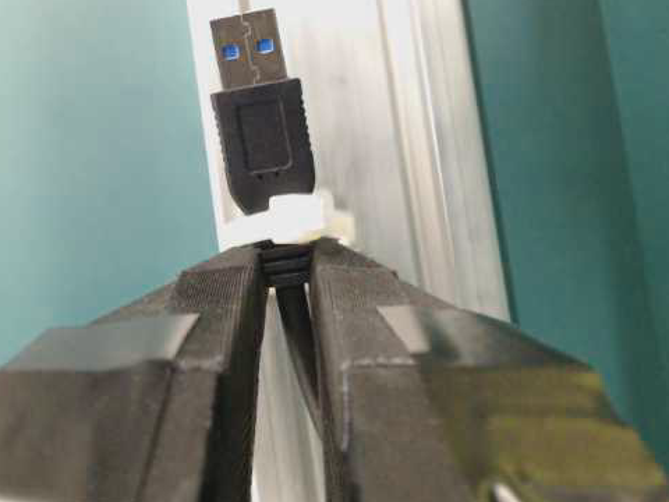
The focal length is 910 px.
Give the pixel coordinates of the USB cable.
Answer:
(259, 135)

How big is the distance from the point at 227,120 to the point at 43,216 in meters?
0.08

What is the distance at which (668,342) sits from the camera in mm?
230

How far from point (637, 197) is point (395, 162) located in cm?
6.9

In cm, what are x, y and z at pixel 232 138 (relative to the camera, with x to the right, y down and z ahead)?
(-1.8, -1.9, 15.4)

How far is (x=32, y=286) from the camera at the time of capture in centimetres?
21.4

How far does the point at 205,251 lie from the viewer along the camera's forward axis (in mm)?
218

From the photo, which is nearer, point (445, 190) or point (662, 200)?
point (445, 190)

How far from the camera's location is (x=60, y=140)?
217 millimetres

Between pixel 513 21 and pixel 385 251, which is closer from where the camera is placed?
pixel 385 251

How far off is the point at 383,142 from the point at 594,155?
0.06m

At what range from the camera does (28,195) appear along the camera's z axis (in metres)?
0.21

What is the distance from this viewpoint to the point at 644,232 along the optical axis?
0.758 ft

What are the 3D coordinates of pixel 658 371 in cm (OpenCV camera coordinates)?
(8.0, 3.0, 22.9)

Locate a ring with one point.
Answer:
(303, 218)

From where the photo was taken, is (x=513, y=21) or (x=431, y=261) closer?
(x=431, y=261)

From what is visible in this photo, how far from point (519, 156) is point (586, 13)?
4.2 cm

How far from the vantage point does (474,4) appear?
23.1 cm

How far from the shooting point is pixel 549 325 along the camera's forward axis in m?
0.23
